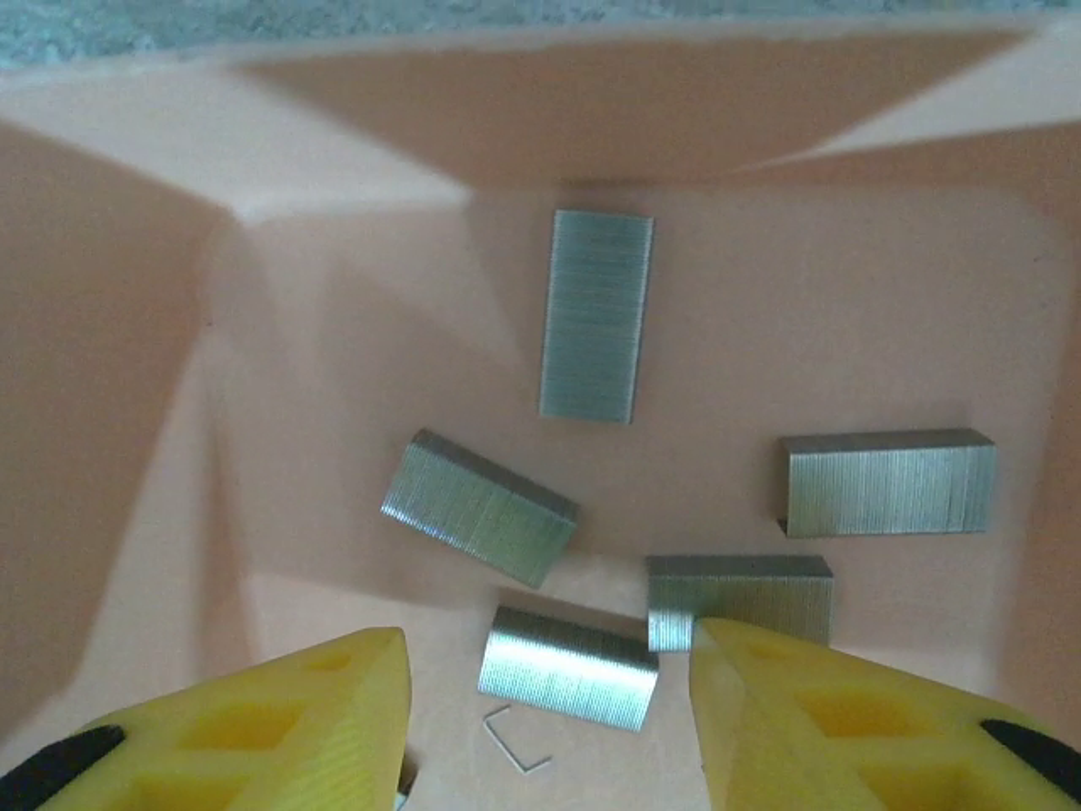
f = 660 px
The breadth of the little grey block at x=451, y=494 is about 13 millimeters.
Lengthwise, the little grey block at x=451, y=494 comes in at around 26 millimeters.
